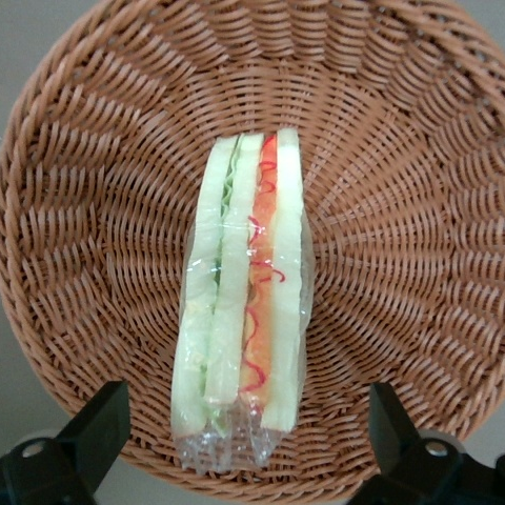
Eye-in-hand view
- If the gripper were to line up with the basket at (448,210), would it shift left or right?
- The basket at (448,210)? right.
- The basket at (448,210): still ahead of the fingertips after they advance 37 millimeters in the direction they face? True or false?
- True.
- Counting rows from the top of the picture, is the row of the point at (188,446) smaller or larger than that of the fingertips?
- The row number is larger for the point at (188,446).
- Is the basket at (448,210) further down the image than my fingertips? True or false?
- False.
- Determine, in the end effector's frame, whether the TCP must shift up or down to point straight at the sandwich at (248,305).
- Shift up.
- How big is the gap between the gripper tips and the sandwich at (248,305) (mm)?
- Something like 33 millimeters.
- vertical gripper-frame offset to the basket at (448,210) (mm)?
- Roughly 66 millimeters up.
